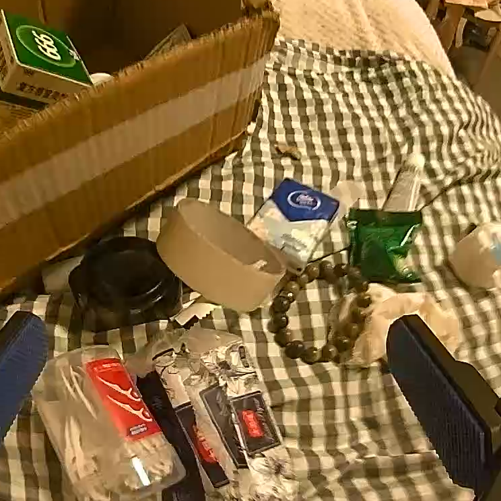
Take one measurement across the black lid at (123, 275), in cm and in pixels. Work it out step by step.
Real span ≈ 6.1 cm
Edges: (115, 236), (135, 324)
Span in pixels = sqrt((135 - 115)^2 + (324 - 236)^2) = 90 px
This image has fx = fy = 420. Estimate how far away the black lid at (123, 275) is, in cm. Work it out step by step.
Depth = focal length * real span / span in pixels = 420 * 6.1 / 90 = 28.5 cm
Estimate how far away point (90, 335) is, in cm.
25.8
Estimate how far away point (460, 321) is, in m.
0.273
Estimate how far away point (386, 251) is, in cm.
29.3
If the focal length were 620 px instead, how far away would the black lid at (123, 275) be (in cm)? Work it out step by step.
Depth = focal length * real span / span in pixels = 620 * 6.1 / 90 = 42.0 cm
